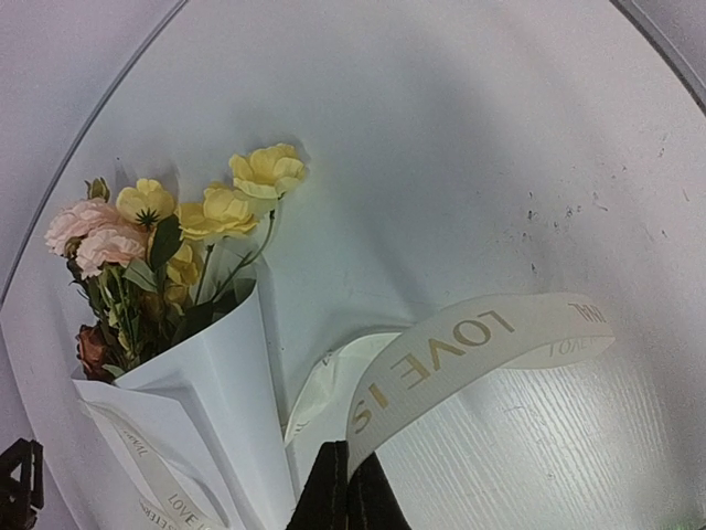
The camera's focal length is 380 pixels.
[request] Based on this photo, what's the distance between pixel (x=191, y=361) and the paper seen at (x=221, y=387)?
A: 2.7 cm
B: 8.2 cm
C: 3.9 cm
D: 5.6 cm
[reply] A
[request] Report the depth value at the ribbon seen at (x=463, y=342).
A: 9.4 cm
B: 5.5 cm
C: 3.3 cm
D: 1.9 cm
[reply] A
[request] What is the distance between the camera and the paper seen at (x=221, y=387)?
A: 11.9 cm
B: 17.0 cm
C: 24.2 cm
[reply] C
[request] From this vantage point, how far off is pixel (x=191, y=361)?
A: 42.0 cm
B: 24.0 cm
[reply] B
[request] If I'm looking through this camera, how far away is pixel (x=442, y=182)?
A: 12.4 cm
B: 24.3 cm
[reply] B
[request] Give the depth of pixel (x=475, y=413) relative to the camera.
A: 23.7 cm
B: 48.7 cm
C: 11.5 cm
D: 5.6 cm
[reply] A
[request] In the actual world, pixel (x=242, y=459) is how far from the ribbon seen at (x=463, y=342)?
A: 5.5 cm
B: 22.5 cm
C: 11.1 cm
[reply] B
